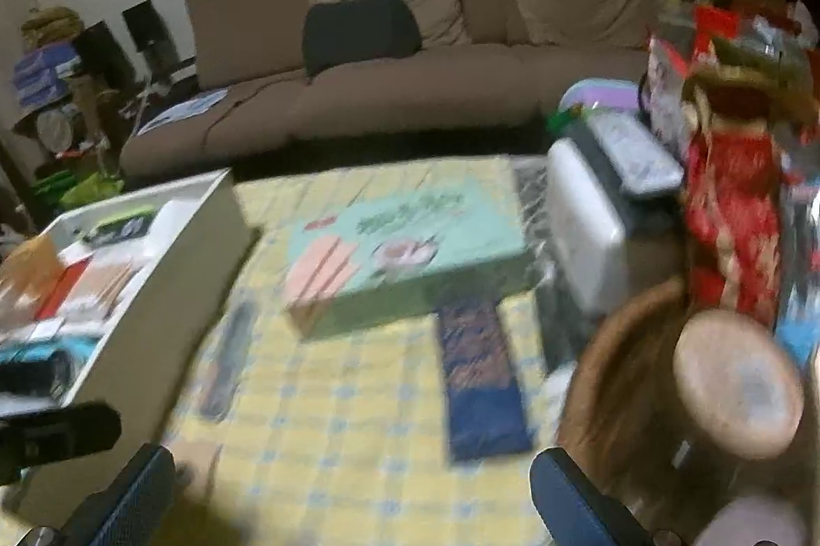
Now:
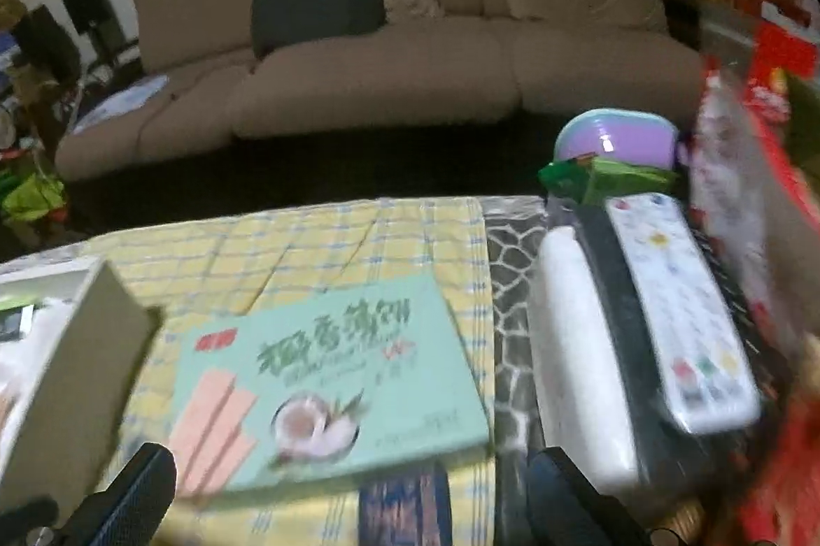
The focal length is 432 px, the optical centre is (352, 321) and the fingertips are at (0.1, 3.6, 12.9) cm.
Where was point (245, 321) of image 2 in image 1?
[344, 211]
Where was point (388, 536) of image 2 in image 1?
[462, 331]
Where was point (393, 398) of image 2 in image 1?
[459, 233]
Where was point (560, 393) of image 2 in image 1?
[567, 222]
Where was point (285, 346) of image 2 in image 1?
[377, 219]
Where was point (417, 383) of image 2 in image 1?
[474, 226]
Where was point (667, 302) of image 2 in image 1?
[624, 147]
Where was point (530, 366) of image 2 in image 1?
[549, 235]
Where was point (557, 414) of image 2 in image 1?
[568, 237]
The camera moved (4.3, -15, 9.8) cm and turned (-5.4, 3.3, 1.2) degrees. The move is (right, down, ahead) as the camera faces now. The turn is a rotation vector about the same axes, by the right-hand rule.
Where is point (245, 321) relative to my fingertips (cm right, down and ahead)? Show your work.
In image 1: (344, 211)
Lens distortion: small
With the camera's turn undone = (344, 211) rotated by (5.4, -3.3, -1.2) degrees = (316, 167)
Shift in y = 167 − 321 = -154 px
Pixels from centre = 167 − 321 = -154 px
Depth = (focal length × move down − pixels from centre × move ahead) ÷ shift = (432 × (-15) − (-154) × 9.8) ÷ (-154) = (-6480 − (-1509.2)) ÷ (-154) = -4970.8 ÷ (-154) = 32.3 cm
Right of the camera ≈ -8.2 cm
Down from the camera ≈ 0.0 cm
Offset = (right, down, depth) − fingertips = (-8.2, 0.0, 32.3) − (0.1, 3.6, 12.9) = (-8.3, -3.6, 19.4) cm
If I closed now, would that point be between the fingertips? no
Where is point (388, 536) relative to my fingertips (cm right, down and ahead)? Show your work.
In image 1: (462, 331)
Lens distortion: too large to triangulate
Estimated depth ≈ 22.8 cm
Right of the camera ≈ 2.1 cm
Down from the camera ≈ 12.5 cm
Offset = (right, down, depth) − fingertips = (2.1, 12.5, 22.8) − (0.1, 3.6, 12.9) = (2.0, 8.9, 9.9) cm
If I closed now, would that point be between the fingertips? no
